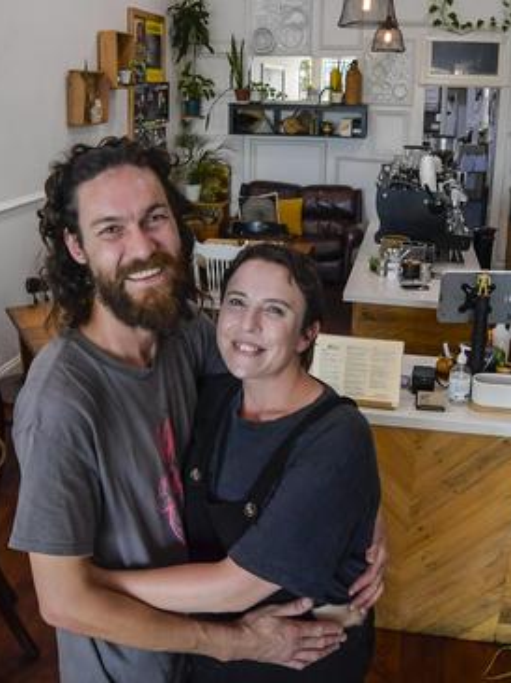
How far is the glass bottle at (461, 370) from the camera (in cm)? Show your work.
Edges: (463, 344), (458, 403)
Physical size ≈ 19.9 cm
Apparent size = sqrt((463 - 458)^2 + (403 - 344)^2) = 59 px
Focal length ≈ 850 px
Distance from the camera = focal length * physical size / apparent size = 850 * 19.9 / 59 = 286.7 cm
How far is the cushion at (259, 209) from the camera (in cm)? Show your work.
Edges: (240, 207), (277, 207)
Physical size ≈ 33.1 cm
Apparent size = 277 - 240 = 37 px
Distance from the camera = focal length * physical size / apparent size = 850 * 33.1 / 37 = 760.4 cm
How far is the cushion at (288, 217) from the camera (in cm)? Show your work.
Edges: (291, 197), (292, 236)
Physical size ≈ 37.9 cm
Apparent size = sqrt((292 - 291)^2 + (236 - 197)^2) = 39 px
Distance from the camera = focal length * physical size / apparent size = 850 * 37.9 / 39 = 826.0 cm
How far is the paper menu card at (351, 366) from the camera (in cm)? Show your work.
Edges: (310, 371), (402, 371)
Physical size ≈ 30.1 cm
Apparent size = 402 - 310 = 92 px
Distance from the camera = focal length * physical size / apparent size = 850 * 30.1 / 92 = 278.1 cm
